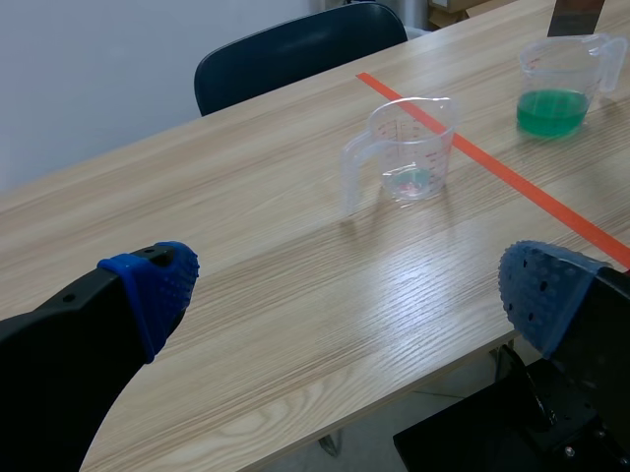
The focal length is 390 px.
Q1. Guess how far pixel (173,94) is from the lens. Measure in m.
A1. It's 1.030m away.

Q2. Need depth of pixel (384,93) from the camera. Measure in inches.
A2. Somewhere near 24.7in.

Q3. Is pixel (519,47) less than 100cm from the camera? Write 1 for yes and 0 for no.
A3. 1

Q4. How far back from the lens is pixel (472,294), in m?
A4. About 0.340m from the camera.

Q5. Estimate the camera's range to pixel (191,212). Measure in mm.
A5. The camera is 500mm from pixel (191,212).

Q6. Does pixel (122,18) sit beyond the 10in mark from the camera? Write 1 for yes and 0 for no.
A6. 1

